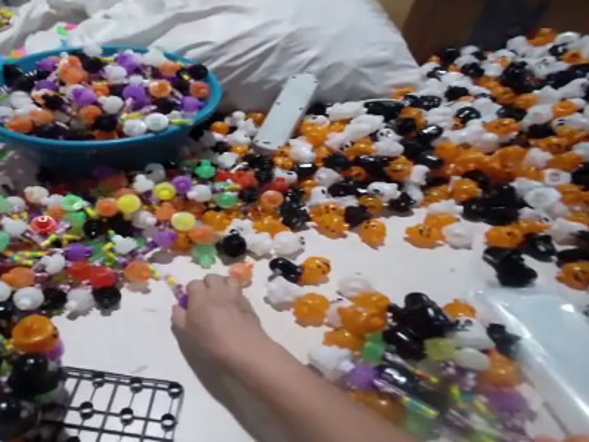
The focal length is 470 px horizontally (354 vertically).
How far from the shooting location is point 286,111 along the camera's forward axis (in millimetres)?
824

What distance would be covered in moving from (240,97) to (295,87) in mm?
108

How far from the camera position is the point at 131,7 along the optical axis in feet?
3.623

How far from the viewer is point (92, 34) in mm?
839

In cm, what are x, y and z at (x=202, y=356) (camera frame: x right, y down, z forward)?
(-8.7, 16.9, 43.8)

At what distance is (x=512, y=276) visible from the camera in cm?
67.3

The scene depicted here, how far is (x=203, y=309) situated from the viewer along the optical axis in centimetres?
45.8

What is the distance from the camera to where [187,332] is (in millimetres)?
456

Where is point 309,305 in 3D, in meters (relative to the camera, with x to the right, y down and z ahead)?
(0.012, 0.124, 0.549)

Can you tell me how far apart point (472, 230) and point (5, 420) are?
2.116 feet

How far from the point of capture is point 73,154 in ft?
2.065

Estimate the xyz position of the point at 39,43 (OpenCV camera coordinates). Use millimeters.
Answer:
(-678, -642, 1118)

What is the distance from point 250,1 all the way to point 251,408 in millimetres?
856

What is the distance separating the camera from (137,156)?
659mm

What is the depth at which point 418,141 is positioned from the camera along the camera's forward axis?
81.8cm

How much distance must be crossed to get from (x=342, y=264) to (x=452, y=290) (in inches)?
5.15
